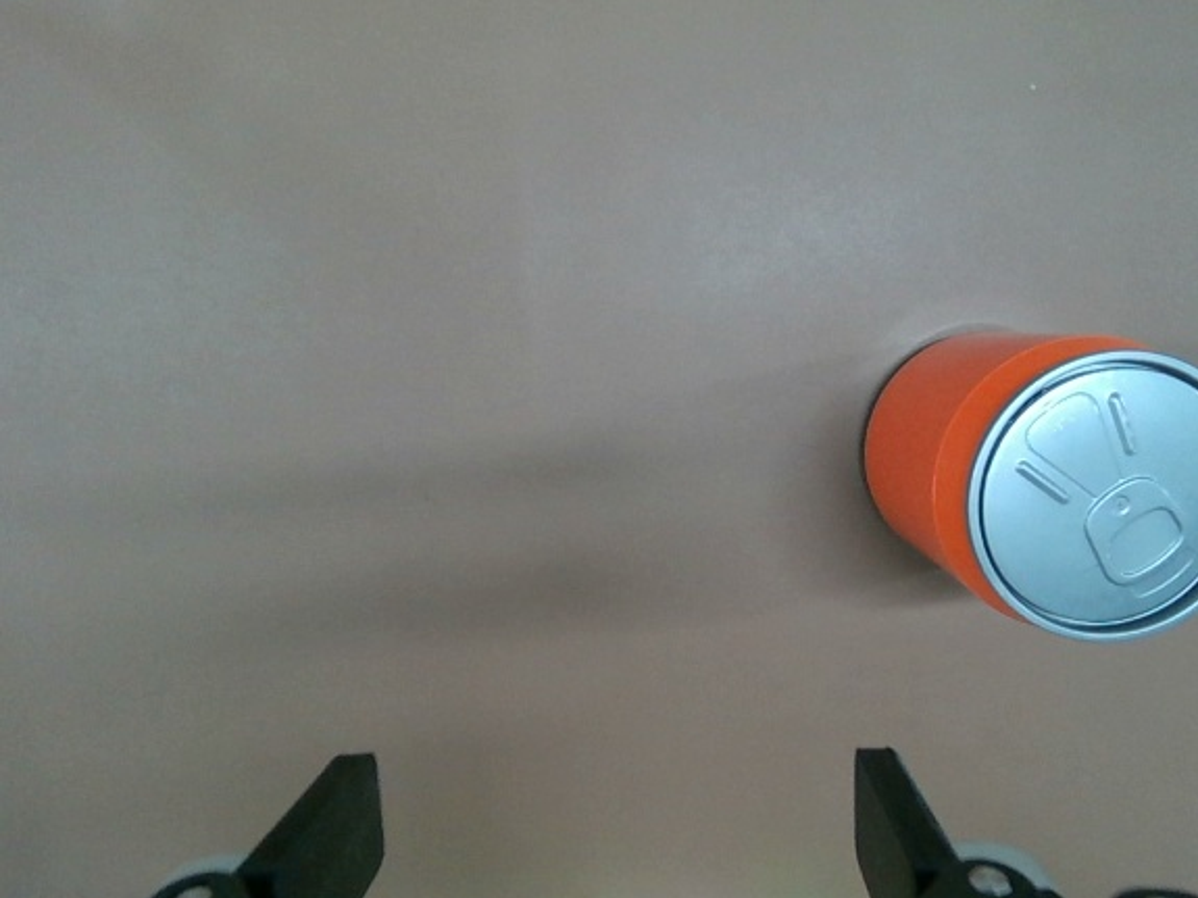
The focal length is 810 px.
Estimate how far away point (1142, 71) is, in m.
0.589
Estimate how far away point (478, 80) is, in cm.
58.7
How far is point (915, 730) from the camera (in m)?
0.676
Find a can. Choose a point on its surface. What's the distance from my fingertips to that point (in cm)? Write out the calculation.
Where the fingertips would meet: pixel (618, 761), depth ≈ 16.4 cm
Can: pixel (1076, 474), depth ≈ 44.4 cm
Ahead = object depth − fingertip depth = 44.4 − 16.4 = 28.0 cm
Right of the fingertips ≈ 23.4 cm
Down from the fingertips ≈ -5.6 cm
Total distance = √(ahead² + right² + down²) = √(28.0² + 23.4² + (-5.6)²) = 36.9 cm
